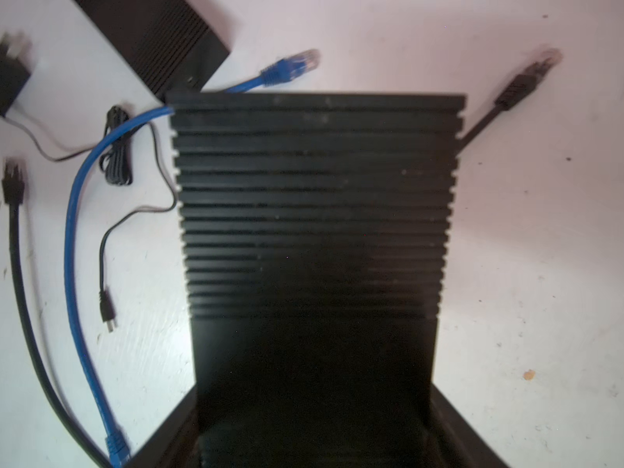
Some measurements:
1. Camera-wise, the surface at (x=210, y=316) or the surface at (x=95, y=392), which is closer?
the surface at (x=210, y=316)
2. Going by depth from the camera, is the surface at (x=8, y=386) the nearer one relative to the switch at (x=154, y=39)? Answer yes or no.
no
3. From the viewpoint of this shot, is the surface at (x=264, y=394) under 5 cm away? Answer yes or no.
no
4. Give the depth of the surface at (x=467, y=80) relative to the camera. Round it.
19 cm
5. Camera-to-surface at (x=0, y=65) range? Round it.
23 cm
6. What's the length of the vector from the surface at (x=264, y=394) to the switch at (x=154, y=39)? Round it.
24 cm
